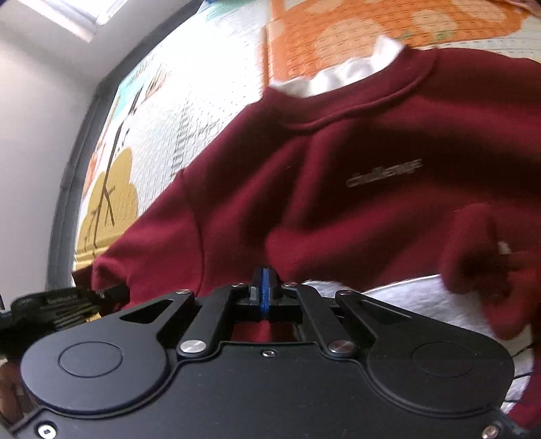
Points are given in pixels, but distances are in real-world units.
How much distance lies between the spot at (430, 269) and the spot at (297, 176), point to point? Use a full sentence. The 3D distance between the spot at (430, 269) and the spot at (297, 176) comes to 0.103 metres.
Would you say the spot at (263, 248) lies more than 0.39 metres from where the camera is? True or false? false
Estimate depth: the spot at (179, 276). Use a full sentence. Relative to the camera, the spot at (179, 276) sits at a depth of 0.199 metres.
